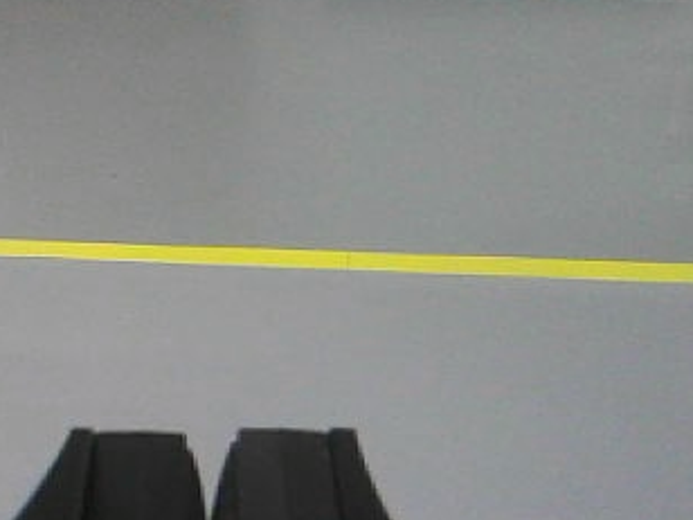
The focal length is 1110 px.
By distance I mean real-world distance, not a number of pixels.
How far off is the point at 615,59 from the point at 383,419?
1305 mm

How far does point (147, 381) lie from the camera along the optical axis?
152.3 centimetres

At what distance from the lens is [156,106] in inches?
90.24

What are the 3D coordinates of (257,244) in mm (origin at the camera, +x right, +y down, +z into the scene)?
(-147, -26, 1838)

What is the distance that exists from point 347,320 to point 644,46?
1230 millimetres

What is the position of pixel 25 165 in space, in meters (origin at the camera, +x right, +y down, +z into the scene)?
(-0.609, -0.180, 2.063)

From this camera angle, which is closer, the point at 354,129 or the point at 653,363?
the point at 653,363

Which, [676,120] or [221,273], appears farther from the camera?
[676,120]

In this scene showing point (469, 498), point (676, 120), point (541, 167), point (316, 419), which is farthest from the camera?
point (676, 120)

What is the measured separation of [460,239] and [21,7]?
152.8cm

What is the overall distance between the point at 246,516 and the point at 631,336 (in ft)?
5.192

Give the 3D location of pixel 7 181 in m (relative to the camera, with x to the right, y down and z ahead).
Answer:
(-0.628, -0.146, 2.010)

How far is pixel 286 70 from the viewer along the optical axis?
243.9cm

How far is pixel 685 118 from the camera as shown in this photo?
2.234 m

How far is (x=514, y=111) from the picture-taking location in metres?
2.265

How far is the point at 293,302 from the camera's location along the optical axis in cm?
169.1

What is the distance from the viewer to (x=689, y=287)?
5.713 feet

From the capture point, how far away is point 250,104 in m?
2.301

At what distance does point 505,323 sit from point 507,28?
117.5 centimetres

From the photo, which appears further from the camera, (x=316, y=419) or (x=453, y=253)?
(x=453, y=253)

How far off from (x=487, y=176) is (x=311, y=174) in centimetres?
31.4

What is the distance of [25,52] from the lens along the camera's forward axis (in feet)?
8.337

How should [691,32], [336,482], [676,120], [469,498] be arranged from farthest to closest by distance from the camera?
[691,32], [676,120], [469,498], [336,482]
